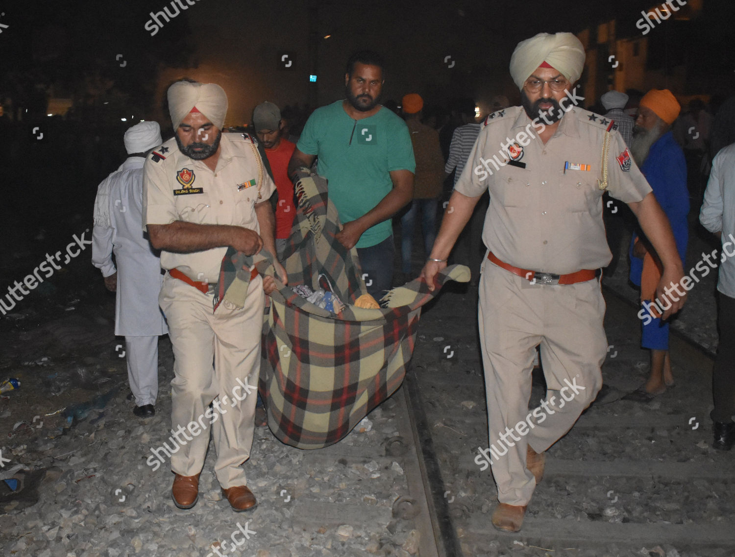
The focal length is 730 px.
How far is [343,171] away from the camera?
5.24 m

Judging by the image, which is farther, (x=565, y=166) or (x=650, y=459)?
(x=650, y=459)

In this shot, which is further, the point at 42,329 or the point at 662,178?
the point at 42,329

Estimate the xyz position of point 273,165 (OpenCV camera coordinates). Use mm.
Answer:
(-789, -943, 6086)

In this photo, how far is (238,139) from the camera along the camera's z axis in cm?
426

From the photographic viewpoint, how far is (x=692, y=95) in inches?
1127

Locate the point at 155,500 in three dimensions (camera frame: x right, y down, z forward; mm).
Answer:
(-1272, 1333, 4367)

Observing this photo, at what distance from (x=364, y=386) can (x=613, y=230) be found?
564cm

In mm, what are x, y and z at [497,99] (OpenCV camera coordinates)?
(2018, -2774, 11281)

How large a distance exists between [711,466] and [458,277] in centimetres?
220

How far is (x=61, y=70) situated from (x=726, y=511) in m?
31.0

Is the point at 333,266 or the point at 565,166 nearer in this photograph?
the point at 565,166

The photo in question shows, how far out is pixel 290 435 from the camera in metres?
4.57

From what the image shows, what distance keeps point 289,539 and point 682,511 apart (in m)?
2.29

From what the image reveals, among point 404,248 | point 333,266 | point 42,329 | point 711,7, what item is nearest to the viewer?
point 333,266

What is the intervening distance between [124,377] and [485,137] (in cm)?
434

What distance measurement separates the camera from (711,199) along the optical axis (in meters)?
4.70

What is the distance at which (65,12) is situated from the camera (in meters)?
26.3

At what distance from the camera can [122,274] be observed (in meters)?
5.43

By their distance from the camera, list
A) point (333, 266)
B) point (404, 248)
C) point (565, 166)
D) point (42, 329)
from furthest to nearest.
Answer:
point (404, 248), point (42, 329), point (333, 266), point (565, 166)

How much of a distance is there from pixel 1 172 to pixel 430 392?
32.9 metres

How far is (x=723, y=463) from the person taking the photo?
4.83 m

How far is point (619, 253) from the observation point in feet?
32.3
